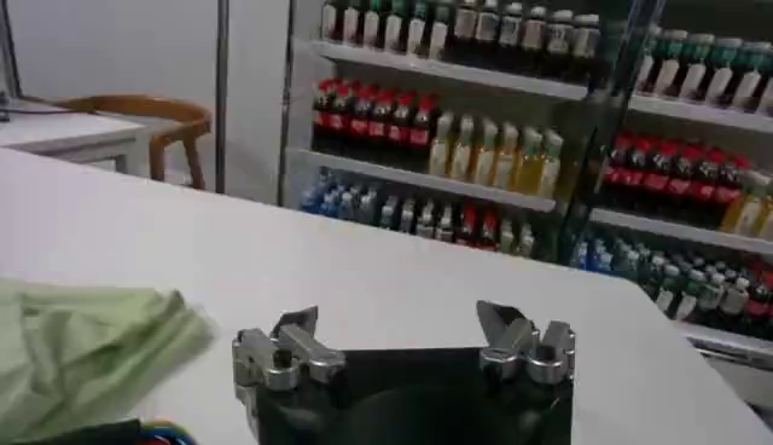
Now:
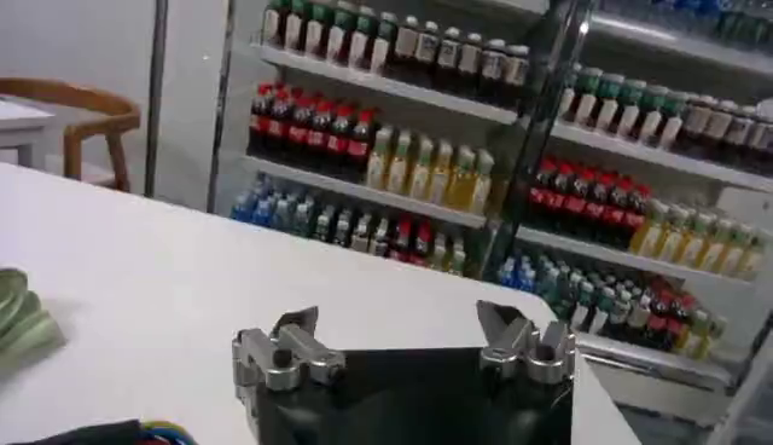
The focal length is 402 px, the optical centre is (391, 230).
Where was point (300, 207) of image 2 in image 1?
[363, 199]
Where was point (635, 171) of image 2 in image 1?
[728, 140]
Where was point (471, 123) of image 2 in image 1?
[538, 103]
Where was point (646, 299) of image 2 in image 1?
[743, 282]
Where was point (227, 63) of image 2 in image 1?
[290, 62]
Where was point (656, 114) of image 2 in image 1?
[754, 74]
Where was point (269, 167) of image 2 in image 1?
[334, 162]
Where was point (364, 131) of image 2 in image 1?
[425, 118]
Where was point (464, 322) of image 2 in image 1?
[553, 310]
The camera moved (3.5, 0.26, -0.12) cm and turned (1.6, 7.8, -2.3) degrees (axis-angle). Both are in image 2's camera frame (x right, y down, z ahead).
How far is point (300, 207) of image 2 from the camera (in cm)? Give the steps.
In image 1: (363, 199)
Lens distortion: small
With the camera's turn undone = (363, 199) rotated by (-1.6, -7.8, 2.3) degrees = (308, 208)
Disparity in x = 308 − 300 = 8 px, too small to triangulate
Estimated depth ≈ 142.4 cm
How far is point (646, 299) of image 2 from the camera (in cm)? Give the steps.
In image 1: (743, 282)
Lens distortion: small
With the camera's turn undone = (743, 282) rotated by (-1.6, -7.8, 2.3) degrees = (655, 300)
Disparity in x = 655 − 646 = 9 px, too small to triangulate
Estimated depth ≈ 146.7 cm
